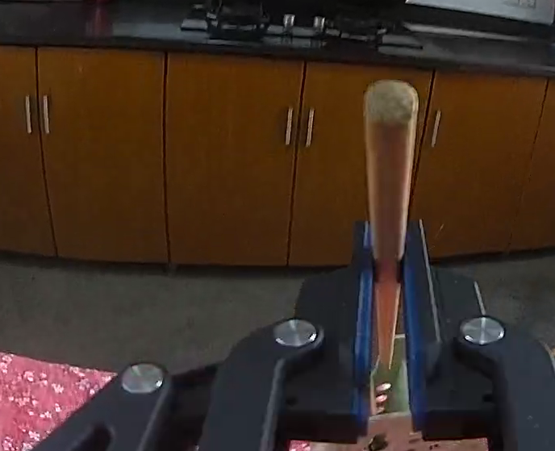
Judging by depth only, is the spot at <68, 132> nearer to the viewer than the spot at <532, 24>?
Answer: Yes
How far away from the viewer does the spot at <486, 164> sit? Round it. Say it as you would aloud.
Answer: One hundred fifty-one centimetres
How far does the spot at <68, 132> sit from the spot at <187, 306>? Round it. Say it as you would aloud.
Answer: Sixty-one centimetres
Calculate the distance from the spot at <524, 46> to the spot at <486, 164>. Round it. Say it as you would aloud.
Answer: Fifty-eight centimetres
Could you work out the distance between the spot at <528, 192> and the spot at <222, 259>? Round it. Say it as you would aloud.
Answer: One hundred eight centimetres
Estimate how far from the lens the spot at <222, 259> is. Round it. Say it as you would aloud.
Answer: One hundred sixty centimetres
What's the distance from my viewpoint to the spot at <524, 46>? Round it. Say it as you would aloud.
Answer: One hundred sixty-five centimetres
